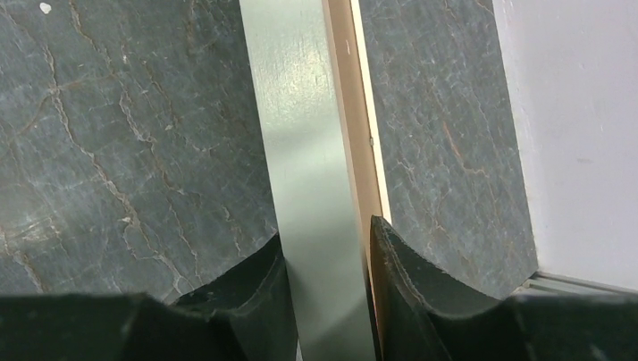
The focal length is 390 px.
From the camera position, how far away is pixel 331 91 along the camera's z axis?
4.02 inches

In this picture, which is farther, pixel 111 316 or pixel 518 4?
pixel 518 4

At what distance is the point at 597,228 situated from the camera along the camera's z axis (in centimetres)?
56.4

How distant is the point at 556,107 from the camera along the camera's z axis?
55.6 cm

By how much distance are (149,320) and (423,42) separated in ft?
1.659

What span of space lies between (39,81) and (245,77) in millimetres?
151

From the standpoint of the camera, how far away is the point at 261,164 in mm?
363

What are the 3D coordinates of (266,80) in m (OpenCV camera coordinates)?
(-0.014, -0.027, 0.105)

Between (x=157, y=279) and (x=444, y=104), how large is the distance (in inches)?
15.47

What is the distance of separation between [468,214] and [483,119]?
142 millimetres

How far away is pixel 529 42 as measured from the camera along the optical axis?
55.7 cm

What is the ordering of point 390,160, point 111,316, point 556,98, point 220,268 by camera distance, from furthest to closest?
point 556,98 > point 390,160 > point 220,268 > point 111,316

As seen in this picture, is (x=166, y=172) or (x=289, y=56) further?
(x=166, y=172)

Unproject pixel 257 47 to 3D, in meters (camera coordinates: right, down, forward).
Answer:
(-0.016, -0.036, 0.105)

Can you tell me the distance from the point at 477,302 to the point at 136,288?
0.982 ft

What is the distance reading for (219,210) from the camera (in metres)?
0.342

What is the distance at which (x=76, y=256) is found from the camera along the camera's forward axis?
28.6 cm

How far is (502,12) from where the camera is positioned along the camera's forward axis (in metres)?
0.569

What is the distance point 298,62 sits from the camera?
103mm

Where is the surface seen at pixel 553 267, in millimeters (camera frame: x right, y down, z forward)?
(405, 151, 640)

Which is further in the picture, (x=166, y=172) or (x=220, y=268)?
(x=220, y=268)

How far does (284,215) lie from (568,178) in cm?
61.4

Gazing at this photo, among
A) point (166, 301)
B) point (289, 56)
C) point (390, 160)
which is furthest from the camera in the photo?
point (390, 160)
